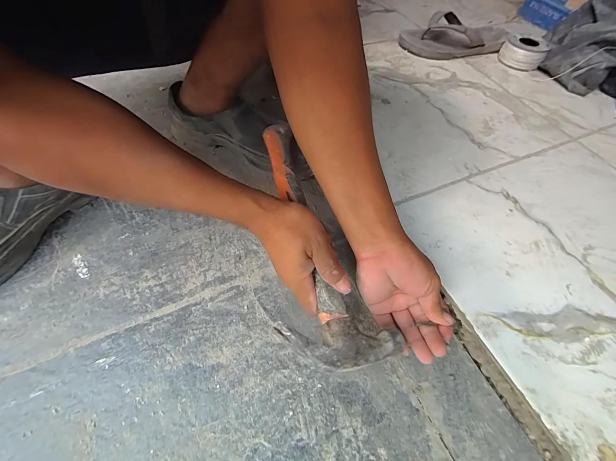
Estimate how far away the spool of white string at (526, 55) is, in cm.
62.3
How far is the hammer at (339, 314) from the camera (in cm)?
33.6
